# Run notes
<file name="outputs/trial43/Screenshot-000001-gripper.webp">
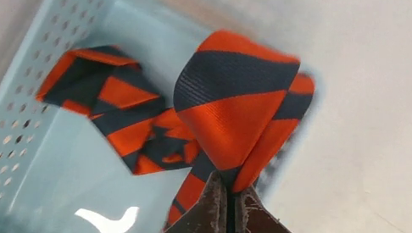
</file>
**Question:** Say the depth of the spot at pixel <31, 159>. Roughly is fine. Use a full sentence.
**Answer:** The spot at pixel <31, 159> has a depth from the camera of 0.36 m.

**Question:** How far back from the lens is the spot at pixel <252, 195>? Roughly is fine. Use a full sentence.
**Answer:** Looking through the camera, the spot at pixel <252, 195> is about 0.11 m away.

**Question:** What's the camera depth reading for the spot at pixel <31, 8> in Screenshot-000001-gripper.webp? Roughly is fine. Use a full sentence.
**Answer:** The z-distance from the camera to the spot at pixel <31, 8> in Screenshot-000001-gripper.webp is 0.32 m.

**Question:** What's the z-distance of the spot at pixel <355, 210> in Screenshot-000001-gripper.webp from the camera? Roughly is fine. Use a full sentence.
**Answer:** The spot at pixel <355, 210> in Screenshot-000001-gripper.webp has a depth from the camera of 0.34 m.

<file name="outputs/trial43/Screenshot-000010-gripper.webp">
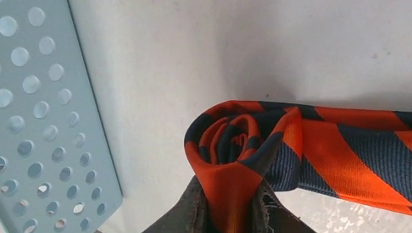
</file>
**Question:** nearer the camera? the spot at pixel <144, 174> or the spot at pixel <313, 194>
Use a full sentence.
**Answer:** Between the spot at pixel <144, 174> and the spot at pixel <313, 194>, the one more in the foreground is the spot at pixel <313, 194>.

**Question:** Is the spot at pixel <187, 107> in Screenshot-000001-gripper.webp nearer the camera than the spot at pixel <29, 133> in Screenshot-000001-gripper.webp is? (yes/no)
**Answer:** yes

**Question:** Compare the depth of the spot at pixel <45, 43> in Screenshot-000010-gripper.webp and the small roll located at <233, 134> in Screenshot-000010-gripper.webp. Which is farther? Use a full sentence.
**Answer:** Looking at the spot at pixel <45, 43> in Screenshot-000010-gripper.webp and the small roll located at <233, 134> in Screenshot-000010-gripper.webp, the one further back is the spot at pixel <45, 43> in Screenshot-000010-gripper.webp.

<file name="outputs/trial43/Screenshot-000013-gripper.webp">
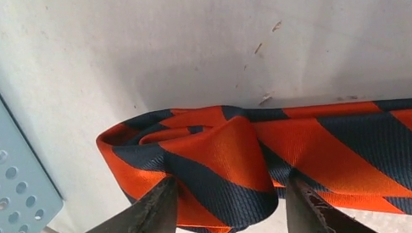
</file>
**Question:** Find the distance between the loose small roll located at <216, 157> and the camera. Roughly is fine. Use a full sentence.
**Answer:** The distance from the camera to the loose small roll located at <216, 157> is 0.13 m.

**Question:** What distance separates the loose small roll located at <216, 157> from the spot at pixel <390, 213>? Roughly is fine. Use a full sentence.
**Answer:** The straight-line distance between the loose small roll located at <216, 157> and the spot at pixel <390, 213> is 0.08 m.

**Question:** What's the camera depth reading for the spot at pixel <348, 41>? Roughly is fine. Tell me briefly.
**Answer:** The spot at pixel <348, 41> sits 0.11 m from the camera.

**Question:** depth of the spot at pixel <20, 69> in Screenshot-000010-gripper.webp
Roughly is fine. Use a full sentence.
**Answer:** The image puts the spot at pixel <20, 69> in Screenshot-000010-gripper.webp at a depth of 0.19 m.

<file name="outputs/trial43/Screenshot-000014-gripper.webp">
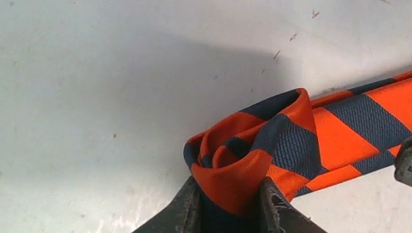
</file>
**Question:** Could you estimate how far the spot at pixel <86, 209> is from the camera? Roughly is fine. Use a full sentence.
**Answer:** From where the picture was taken, the spot at pixel <86, 209> is about 0.16 m away.

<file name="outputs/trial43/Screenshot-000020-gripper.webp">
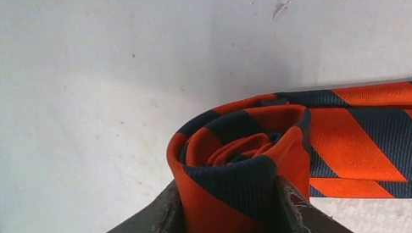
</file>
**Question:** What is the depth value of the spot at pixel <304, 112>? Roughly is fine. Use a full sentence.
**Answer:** In camera coordinates, the spot at pixel <304, 112> has a depth of 0.15 m.

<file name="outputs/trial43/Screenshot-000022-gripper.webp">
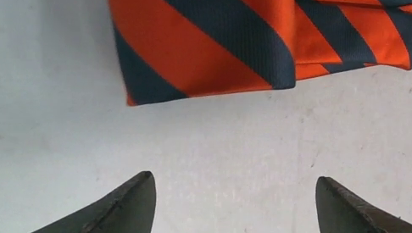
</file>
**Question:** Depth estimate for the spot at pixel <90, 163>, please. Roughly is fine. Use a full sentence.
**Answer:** The estimated depth of the spot at pixel <90, 163> from the camera is 0.20 m.

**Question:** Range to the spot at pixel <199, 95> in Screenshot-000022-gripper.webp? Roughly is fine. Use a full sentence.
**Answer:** The distance from the camera to the spot at pixel <199, 95> in Screenshot-000022-gripper.webp is 0.15 m.

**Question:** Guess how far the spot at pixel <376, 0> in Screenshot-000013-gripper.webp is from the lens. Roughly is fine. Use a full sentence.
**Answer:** The z-distance from the camera to the spot at pixel <376, 0> in Screenshot-000013-gripper.webp is 0.10 m.

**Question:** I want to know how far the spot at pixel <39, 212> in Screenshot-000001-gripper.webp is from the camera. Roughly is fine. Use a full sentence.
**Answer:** From the lens, the spot at pixel <39, 212> in Screenshot-000001-gripper.webp is about 0.36 m away.

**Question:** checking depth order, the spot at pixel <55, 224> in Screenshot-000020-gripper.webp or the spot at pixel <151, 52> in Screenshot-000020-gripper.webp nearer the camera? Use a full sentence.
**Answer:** Of the two, the spot at pixel <55, 224> in Screenshot-000020-gripper.webp and the spot at pixel <151, 52> in Screenshot-000020-gripper.webp, the one nearest the camera is the spot at pixel <151, 52> in Screenshot-000020-gripper.webp.

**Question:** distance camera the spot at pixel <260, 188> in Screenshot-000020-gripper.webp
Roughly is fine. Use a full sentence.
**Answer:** The spot at pixel <260, 188> in Screenshot-000020-gripper.webp is at a depth of 0.11 m.

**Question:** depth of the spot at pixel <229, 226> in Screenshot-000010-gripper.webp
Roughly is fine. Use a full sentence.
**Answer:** The spot at pixel <229, 226> in Screenshot-000010-gripper.webp lies at roughly 0.11 m from the camera.

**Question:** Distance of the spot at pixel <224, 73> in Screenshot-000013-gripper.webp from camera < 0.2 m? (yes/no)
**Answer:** yes

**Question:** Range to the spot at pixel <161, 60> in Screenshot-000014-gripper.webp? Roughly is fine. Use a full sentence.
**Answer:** Relative to the camera, the spot at pixel <161, 60> in Screenshot-000014-gripper.webp sits at a depth of 0.15 m.

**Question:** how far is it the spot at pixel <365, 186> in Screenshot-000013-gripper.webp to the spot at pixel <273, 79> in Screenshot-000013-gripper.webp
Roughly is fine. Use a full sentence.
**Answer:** The spot at pixel <365, 186> in Screenshot-000013-gripper.webp and the spot at pixel <273, 79> in Screenshot-000013-gripper.webp sit about 0.05 m from each other.

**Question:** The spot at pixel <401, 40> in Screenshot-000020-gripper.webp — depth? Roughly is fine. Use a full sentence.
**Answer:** Seen from the camera, the spot at pixel <401, 40> in Screenshot-000020-gripper.webp lies at a depth of 0.15 m.

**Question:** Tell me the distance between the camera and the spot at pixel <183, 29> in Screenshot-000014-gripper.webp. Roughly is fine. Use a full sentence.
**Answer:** The depth at the spot at pixel <183, 29> in Screenshot-000014-gripper.webp is 0.15 m.

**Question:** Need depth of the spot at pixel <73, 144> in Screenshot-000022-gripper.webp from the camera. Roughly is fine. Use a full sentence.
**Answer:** The z-distance from the camera to the spot at pixel <73, 144> in Screenshot-000022-gripper.webp is 0.19 m.

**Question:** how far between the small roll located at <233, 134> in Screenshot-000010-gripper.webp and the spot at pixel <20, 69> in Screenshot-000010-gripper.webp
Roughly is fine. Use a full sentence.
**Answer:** Taking depth into account, the small roll located at <233, 134> in Screenshot-000010-gripper.webp and the spot at pixel <20, 69> in Screenshot-000010-gripper.webp are 0.12 m apart.

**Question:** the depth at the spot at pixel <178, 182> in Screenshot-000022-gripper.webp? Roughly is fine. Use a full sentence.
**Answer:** Looking through the camera, the spot at pixel <178, 182> in Screenshot-000022-gripper.webp is about 0.21 m away.

